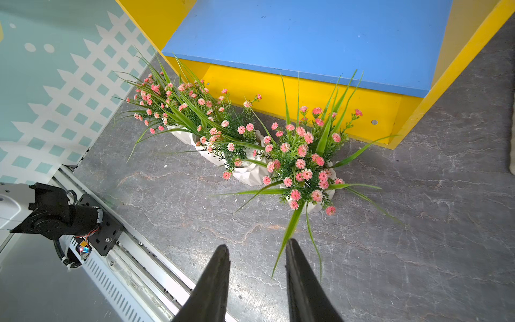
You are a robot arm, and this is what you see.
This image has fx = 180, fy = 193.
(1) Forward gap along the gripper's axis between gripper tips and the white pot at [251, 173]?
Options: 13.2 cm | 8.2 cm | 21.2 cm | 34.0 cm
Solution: 21.2 cm
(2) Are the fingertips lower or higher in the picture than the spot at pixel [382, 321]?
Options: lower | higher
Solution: higher
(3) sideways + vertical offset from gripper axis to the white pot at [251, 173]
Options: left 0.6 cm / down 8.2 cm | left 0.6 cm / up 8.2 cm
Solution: left 0.6 cm / down 8.2 cm
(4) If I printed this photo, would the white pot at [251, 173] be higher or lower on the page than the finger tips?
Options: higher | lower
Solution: higher
